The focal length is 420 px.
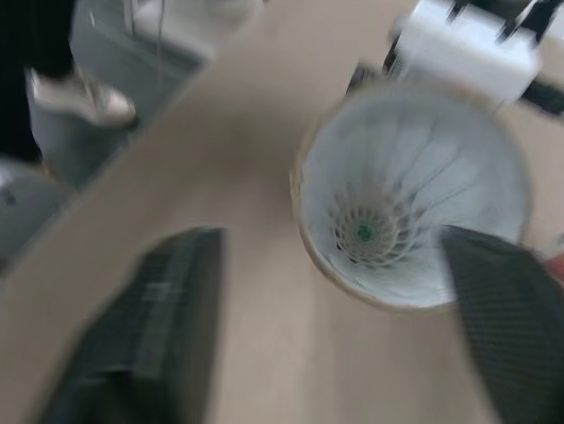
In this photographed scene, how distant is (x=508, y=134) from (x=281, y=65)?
0.739 ft

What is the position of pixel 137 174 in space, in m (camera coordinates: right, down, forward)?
(-0.085, -0.023, 0.247)

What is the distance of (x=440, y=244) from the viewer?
0.100 m

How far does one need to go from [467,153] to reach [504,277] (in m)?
0.083

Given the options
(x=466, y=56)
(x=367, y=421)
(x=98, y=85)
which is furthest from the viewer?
(x=98, y=85)

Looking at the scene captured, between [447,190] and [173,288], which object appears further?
[447,190]

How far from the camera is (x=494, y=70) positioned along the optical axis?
14.2cm

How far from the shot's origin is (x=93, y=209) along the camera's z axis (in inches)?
9.08

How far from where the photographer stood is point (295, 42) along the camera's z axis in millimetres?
342

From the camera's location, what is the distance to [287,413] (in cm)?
20.1

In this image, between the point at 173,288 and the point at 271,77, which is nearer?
the point at 173,288

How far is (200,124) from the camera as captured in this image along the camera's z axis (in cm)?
27.6

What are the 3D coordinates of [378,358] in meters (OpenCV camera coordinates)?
(0.052, 0.079, 0.223)

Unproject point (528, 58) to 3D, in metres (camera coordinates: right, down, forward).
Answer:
(0.089, -0.055, 0.144)

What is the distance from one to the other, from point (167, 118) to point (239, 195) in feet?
0.240

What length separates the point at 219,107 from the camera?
0.942ft

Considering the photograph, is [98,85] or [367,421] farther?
[98,85]

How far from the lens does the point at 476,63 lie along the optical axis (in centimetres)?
14.3

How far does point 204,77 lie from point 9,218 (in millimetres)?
192

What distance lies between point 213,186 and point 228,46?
0.434 ft

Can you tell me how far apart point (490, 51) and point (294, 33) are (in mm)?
235

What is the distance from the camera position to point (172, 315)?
61 millimetres

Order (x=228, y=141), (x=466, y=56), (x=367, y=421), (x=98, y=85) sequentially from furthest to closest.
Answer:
(x=98, y=85) > (x=228, y=141) > (x=367, y=421) > (x=466, y=56)
